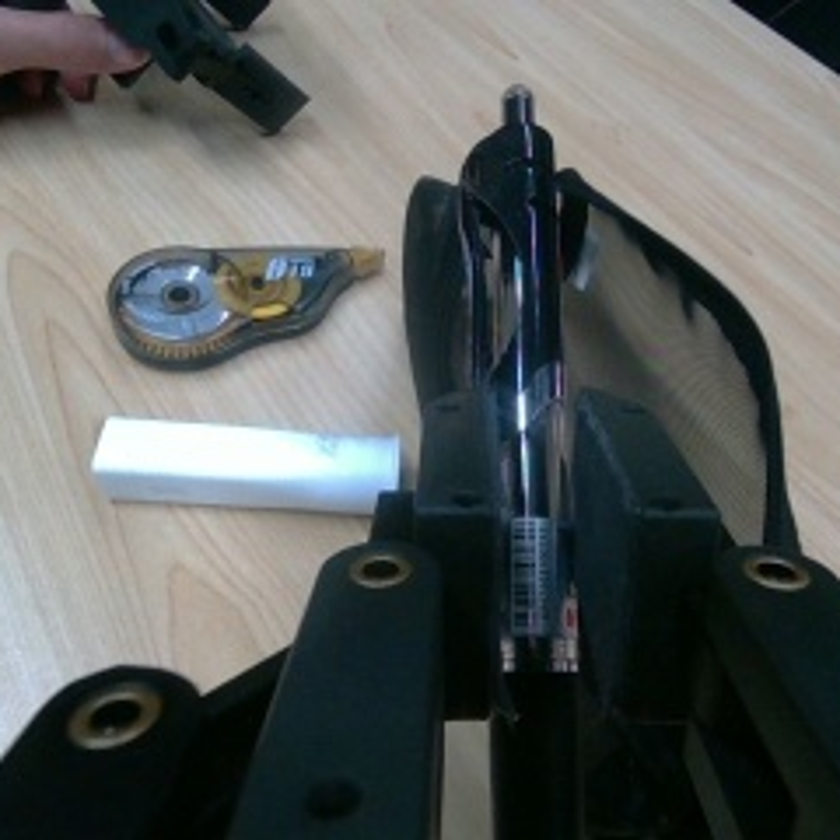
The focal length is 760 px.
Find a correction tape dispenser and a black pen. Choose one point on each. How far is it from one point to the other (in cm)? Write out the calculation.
Correction tape dispenser: at (215, 302), depth ≈ 26.7 cm
Black pen: at (523, 330), depth ≈ 12.2 cm
Difference in the image plane ≈ 9.9 cm
Depth difference = 26.7 - 12.2 = 14.5 cm
Total distance = √(difference in the image plane² + depth difference²) = √(9.9² + 14.5²) = 17.6 cm
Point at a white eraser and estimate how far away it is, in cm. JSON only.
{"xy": [243, 463], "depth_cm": 22.4}
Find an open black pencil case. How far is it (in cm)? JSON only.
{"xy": [694, 330], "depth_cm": 23.1}
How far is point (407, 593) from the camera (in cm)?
6.9
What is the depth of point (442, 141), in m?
0.37
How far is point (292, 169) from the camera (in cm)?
33.8
